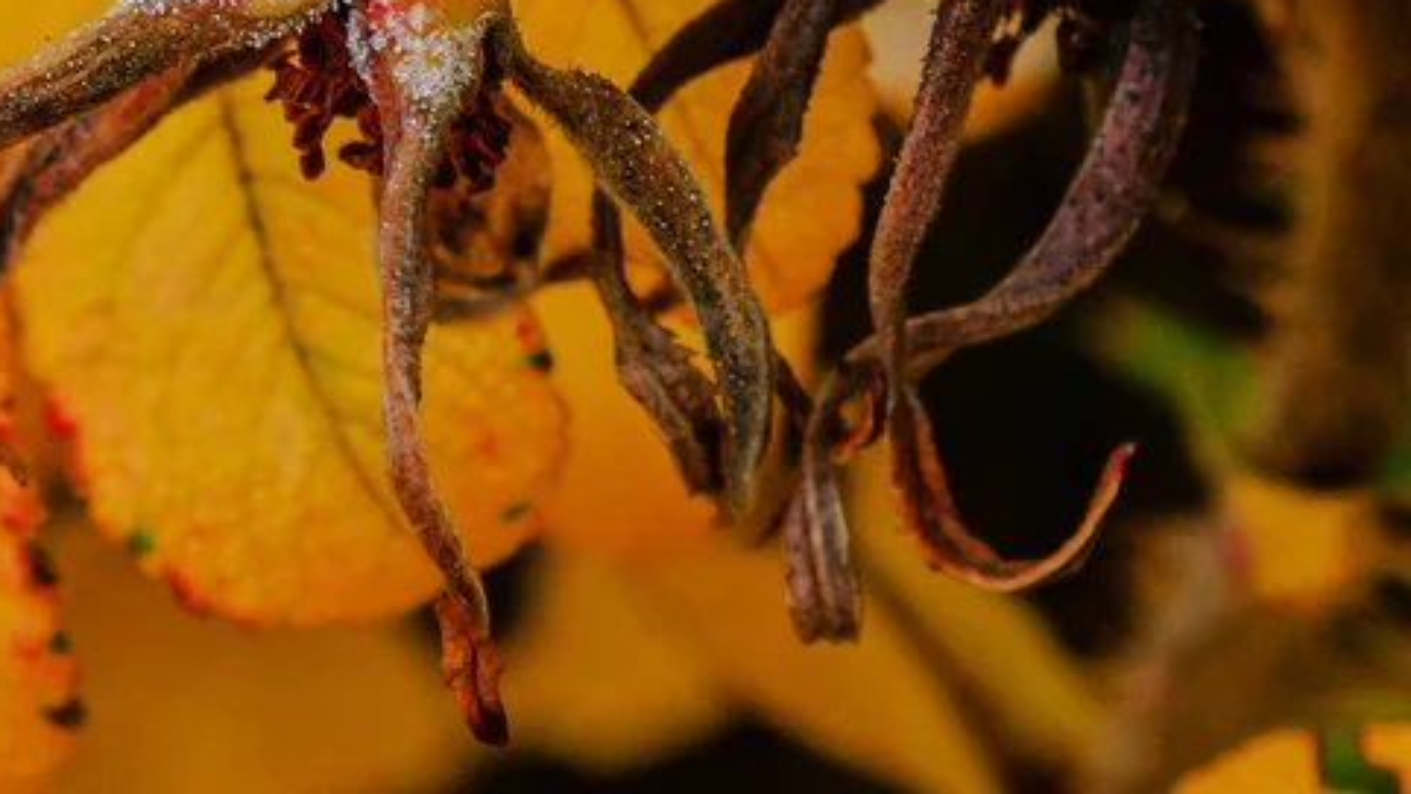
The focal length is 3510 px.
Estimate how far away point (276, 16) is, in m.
0.128
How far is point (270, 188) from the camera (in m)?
0.165
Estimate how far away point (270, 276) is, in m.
0.165
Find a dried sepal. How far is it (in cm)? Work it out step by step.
Position in the image: (411, 320)
Endpoints: (393, 21), (487, 742)
Span in pixels = sqrt((487 - 393)^2 + (742 - 21)^2) = 727 px
Actual span: about 2.6 cm
Distance from the camera = focal length * actual span / span in pixels = 3510 * 2.6 / 727 = 12.6 cm
